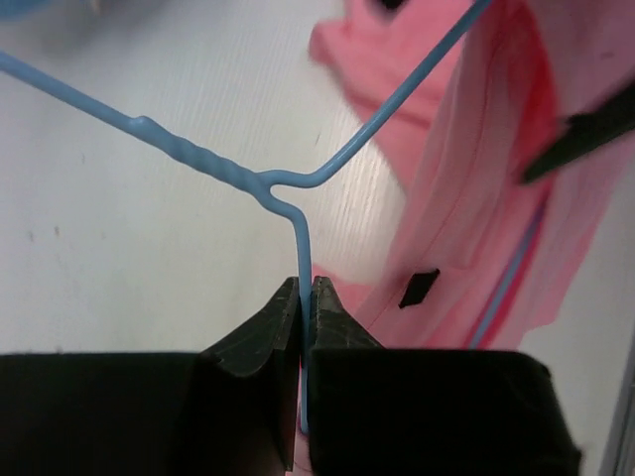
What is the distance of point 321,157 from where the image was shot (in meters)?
0.319

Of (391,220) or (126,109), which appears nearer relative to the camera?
(391,220)

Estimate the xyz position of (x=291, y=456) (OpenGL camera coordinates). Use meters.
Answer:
(-0.005, -0.046, -0.080)

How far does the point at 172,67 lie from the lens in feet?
1.110

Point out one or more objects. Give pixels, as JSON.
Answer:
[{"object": "hanger", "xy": [301, 238]}]

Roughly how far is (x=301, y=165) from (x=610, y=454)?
1.064 ft

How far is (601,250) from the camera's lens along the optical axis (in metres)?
0.287

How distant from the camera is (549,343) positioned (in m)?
0.291

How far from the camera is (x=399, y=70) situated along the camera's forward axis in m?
0.311

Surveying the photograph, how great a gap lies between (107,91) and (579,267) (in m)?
0.417

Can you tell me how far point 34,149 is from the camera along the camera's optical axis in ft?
1.158

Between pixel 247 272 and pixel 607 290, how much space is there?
0.916ft

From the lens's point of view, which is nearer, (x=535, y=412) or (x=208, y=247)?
(x=535, y=412)

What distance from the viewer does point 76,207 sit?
1.135 feet

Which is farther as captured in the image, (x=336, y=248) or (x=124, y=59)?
(x=124, y=59)

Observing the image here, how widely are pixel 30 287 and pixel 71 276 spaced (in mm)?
43

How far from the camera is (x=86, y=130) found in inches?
13.66

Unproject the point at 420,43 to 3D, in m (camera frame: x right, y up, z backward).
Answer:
(0.082, 0.153, -0.308)
